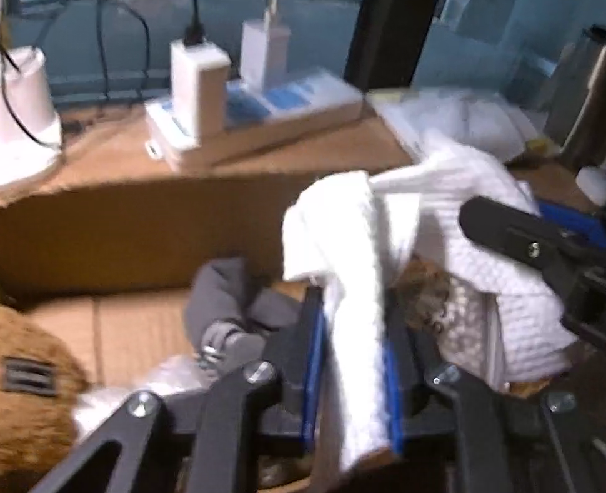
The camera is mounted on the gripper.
**Question:** Which of the two, the surface at (49, 41) or the surface at (332, 452), is further from the camera?
**Answer:** surface at (49, 41)

**Question:** Which is the more distant of the surface at (195, 417) and the surface at (452, 28)?
**Answer:** surface at (452, 28)

**Question:** The surface at (511, 15) vs the surface at (285, 454): is the first one nearer the camera? (Y/N)
**Answer:** N.

**Question:** Report the depth value at the surface at (100, 170). (Unit: cm)
**Answer:** 25.6

**Question:** Between the surface at (100, 170) and the surface at (332, 452), how far is it, in cm?
**Answer:** 25.3

**Question:** Estimate how far the surface at (285, 454) lies from the surface at (195, 417) in the physical scene. (Unit: cm)
**Answer:** 2.0

**Question:** How far is the surface at (49, 41) to the surface at (511, 15), in cm?
**Answer:** 227.2

